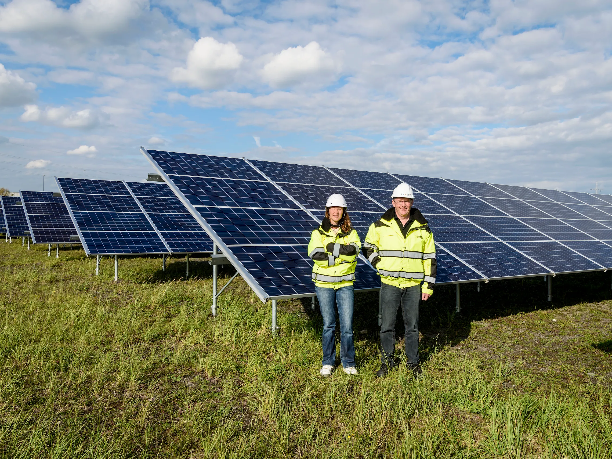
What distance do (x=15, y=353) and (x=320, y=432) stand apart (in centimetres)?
515

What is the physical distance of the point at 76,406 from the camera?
5053 mm

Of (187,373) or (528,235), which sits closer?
(187,373)

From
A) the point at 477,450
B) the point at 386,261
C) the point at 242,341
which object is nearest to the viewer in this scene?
the point at 477,450

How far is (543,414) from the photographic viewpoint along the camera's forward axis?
4.74m

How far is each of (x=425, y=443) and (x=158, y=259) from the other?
18.1 meters

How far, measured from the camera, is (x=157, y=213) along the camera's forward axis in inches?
684

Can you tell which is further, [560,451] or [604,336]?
[604,336]

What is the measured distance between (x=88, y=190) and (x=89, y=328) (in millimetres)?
12899

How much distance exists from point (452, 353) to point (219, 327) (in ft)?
14.5

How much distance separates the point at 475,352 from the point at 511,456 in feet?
12.1

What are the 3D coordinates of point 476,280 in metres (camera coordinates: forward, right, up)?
(7.99, 3.41, -1.02)

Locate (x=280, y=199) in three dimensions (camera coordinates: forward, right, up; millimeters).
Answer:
(9658, -594, 720)

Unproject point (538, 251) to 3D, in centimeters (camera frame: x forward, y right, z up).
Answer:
(1045, 609, -59)

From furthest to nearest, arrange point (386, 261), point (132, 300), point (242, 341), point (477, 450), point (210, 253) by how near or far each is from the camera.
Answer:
point (210, 253), point (132, 300), point (242, 341), point (386, 261), point (477, 450)

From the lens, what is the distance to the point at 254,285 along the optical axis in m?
6.36

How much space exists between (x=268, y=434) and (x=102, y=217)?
14.0 metres

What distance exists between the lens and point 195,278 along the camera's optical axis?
14.5 m

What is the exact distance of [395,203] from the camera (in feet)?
20.2

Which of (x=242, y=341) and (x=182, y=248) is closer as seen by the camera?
(x=242, y=341)

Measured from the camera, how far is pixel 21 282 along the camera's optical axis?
13174 millimetres

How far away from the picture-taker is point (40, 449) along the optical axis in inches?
162

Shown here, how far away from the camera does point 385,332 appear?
612 centimetres
